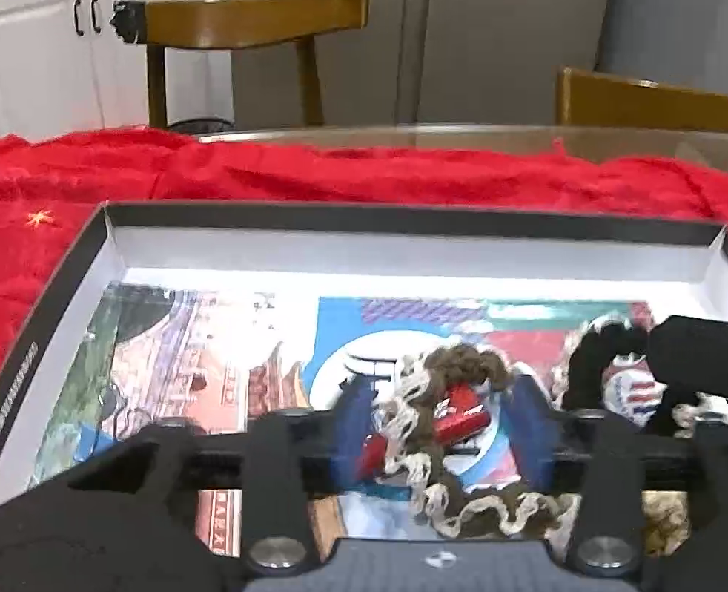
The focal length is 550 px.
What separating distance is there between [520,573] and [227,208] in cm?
22.5

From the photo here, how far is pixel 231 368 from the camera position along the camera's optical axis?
22.1 cm

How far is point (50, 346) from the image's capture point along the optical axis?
0.205 meters

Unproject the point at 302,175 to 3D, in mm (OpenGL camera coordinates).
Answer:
(-38, 71, -327)

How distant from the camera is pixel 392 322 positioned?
0.792ft

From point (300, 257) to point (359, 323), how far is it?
0.146 ft

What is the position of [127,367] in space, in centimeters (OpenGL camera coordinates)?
(-10.1, -3.1, -21.9)

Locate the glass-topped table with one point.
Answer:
[460, 135]

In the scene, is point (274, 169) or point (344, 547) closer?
point (344, 547)

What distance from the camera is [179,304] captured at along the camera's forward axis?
0.807 feet

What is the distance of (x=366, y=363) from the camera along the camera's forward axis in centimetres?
22.5

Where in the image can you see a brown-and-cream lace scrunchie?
(460, 386)

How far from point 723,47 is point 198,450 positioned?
1226 mm

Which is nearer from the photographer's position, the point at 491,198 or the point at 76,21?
the point at 491,198

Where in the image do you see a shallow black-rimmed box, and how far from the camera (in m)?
(30, 356), 0.192 m

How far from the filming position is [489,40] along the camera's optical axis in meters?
1.202

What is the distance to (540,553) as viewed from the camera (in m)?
0.060

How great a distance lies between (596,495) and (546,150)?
0.382 metres

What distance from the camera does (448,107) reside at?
51.37 inches
